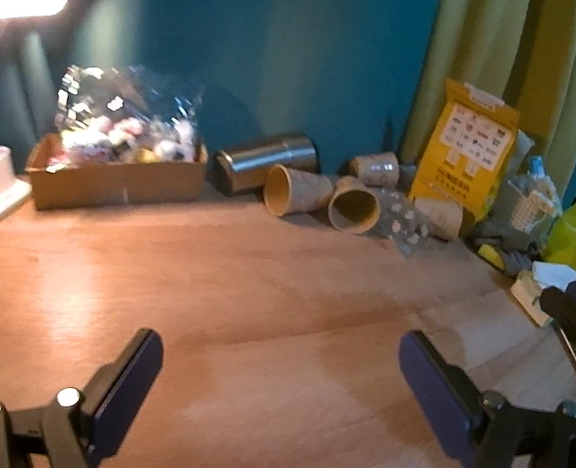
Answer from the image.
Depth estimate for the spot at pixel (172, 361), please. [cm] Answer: 23.7 cm or so.
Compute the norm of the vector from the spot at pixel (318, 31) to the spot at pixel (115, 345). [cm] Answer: Around 52.0 cm, point to point.
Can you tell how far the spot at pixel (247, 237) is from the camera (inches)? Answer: 15.8 in.
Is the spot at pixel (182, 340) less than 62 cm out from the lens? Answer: Yes
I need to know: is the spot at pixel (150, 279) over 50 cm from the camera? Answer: No
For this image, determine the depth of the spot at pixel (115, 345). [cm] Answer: Its depth is about 23.1 cm.
